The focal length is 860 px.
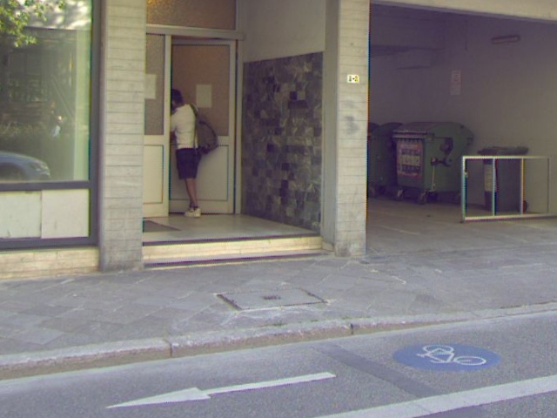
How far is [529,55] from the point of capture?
14.1m

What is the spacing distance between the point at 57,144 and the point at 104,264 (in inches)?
62.5

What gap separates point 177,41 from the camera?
11.5 meters

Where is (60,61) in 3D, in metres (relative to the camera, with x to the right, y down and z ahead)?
(-2.28, -1.51, 9.08)

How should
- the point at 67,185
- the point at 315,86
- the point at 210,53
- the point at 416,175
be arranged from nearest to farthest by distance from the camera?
1. the point at 67,185
2. the point at 315,86
3. the point at 210,53
4. the point at 416,175

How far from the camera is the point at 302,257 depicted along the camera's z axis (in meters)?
9.11

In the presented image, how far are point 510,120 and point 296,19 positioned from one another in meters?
6.00

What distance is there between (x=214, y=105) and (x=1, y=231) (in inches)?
164

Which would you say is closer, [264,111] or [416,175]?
[264,111]

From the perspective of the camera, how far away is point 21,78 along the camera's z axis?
1152 cm

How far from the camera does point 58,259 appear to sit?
8284 mm

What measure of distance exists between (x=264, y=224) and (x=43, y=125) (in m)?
2.74

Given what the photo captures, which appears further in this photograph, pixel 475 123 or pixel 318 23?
pixel 475 123

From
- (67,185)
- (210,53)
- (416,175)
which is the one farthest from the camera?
(416,175)

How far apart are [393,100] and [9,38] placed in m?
8.28

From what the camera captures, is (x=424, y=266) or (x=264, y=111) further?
(x=264, y=111)

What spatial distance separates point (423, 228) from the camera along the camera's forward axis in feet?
35.8

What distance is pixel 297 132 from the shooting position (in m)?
10.0

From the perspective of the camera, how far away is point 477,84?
603 inches

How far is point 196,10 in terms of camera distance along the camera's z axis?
440 inches

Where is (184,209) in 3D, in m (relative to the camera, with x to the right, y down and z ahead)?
(-1.19, -0.01, 11.22)

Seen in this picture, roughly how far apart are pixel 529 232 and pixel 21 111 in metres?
6.82

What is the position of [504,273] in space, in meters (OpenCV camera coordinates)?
(2.31, 0.63, 8.71)
